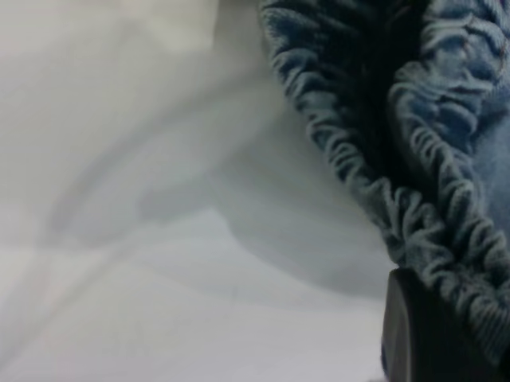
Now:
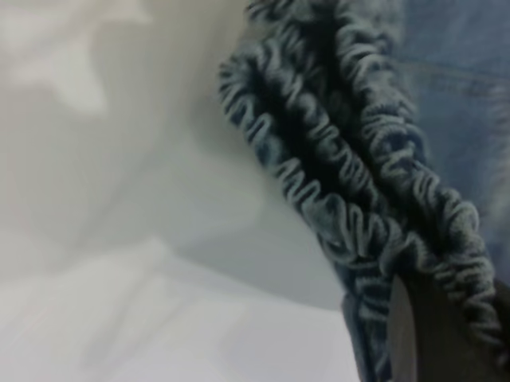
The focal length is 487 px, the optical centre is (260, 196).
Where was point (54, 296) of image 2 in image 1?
out of view
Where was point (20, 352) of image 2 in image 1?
out of view
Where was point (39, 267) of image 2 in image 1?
out of view
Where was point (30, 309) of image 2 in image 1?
out of view
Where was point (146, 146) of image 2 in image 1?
out of view
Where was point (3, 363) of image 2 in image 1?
out of view
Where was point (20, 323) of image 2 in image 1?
out of view
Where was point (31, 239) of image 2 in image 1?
out of view
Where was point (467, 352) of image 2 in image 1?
on the gripper
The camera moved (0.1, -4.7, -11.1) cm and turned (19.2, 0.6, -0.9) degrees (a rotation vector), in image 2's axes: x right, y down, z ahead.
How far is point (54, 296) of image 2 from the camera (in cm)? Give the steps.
In image 1: out of view, so can't triangulate
Estimated depth ≈ 22.2 cm
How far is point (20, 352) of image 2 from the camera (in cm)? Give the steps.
In image 1: out of view, so can't triangulate
Estimated depth ≈ 22.0 cm
